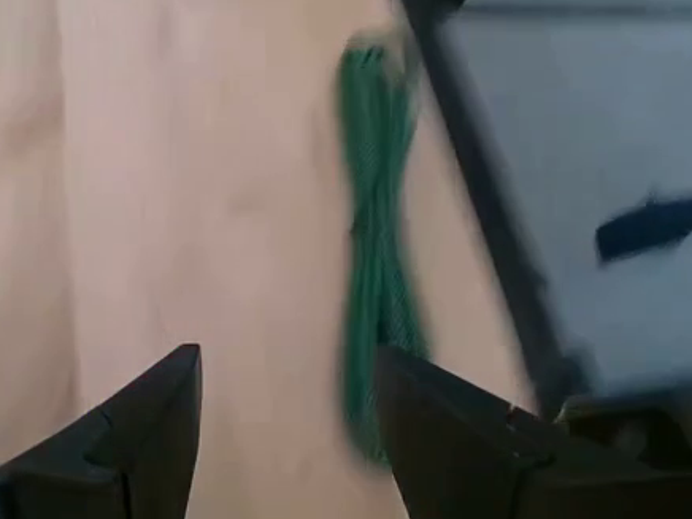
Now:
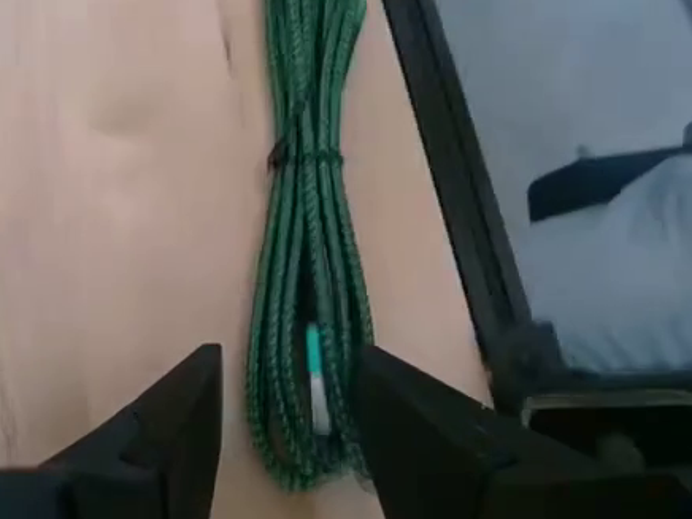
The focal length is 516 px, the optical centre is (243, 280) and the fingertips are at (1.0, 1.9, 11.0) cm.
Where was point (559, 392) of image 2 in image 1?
[589, 399]
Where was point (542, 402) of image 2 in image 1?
[576, 407]
